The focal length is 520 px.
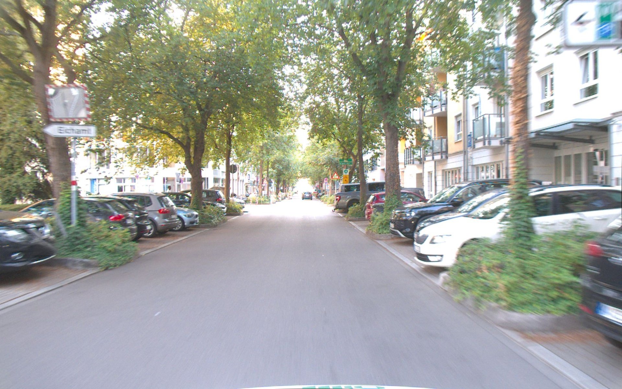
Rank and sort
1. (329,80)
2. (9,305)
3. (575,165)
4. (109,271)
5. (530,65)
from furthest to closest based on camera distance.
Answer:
1. (329,80)
2. (575,165)
3. (109,271)
4. (9,305)
5. (530,65)

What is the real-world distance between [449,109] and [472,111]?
4.35 metres

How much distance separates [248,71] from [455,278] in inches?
566

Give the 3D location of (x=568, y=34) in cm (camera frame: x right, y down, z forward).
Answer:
(286, -169, 592)

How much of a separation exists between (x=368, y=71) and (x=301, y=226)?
26.9ft

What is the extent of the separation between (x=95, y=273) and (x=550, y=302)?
8.40m

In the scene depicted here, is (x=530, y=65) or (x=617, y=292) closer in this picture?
(x=617, y=292)

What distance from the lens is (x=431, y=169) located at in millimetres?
37302

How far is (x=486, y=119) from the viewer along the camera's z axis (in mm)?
23224

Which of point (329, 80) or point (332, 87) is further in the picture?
point (329, 80)

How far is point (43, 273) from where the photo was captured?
1022 centimetres

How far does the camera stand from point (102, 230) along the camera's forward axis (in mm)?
12138

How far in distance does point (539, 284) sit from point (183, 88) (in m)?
15.9

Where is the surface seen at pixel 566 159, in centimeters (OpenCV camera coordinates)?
(997, -120, 2087)

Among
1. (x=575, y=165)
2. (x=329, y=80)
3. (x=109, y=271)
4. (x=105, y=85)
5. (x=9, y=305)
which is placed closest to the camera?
(x=9, y=305)

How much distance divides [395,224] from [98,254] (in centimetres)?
810

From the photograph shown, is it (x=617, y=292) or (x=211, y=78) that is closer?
(x=617, y=292)

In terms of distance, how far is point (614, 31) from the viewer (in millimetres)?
5819

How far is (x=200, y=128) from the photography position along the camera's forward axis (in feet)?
79.0

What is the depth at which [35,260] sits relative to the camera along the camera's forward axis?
9293 mm

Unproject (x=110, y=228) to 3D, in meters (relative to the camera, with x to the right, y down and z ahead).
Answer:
(-5.49, 0.95, 14.01)

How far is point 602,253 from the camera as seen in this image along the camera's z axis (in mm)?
4873

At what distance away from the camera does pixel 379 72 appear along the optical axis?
56.5 feet
